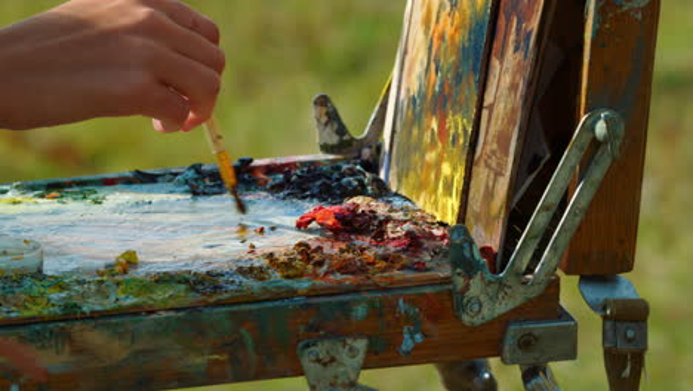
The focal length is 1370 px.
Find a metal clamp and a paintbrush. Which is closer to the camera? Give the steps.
Metal clamp: at (516, 276), depth ≈ 78.1 cm
Paintbrush: at (224, 162), depth ≈ 87.0 cm
Compare the depths: 78.1 < 87.0
Closer: metal clamp
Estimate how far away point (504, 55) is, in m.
0.83
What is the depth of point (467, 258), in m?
0.77
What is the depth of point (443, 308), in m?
0.78
